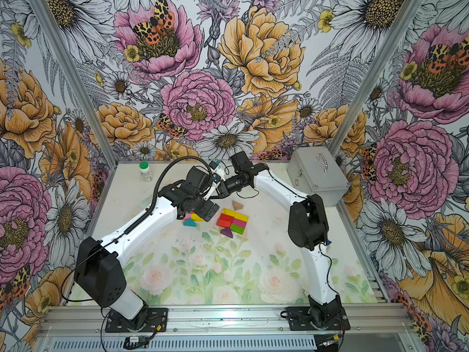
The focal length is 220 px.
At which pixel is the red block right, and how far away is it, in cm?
(228, 218), 100.4 cm
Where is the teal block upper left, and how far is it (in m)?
(190, 222), 0.980 m
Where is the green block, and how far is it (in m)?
(234, 228), 0.978 m
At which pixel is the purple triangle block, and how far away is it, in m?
(226, 231), 0.951 m
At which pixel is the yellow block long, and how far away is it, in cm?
(237, 215), 101.3 cm
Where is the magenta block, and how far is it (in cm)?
(237, 221), 99.3 cm
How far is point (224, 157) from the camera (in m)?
1.27
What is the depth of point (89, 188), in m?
1.05
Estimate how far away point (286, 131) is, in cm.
113.6
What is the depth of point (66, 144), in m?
0.88
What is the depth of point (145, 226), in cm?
49.8
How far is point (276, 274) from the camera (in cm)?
86.2
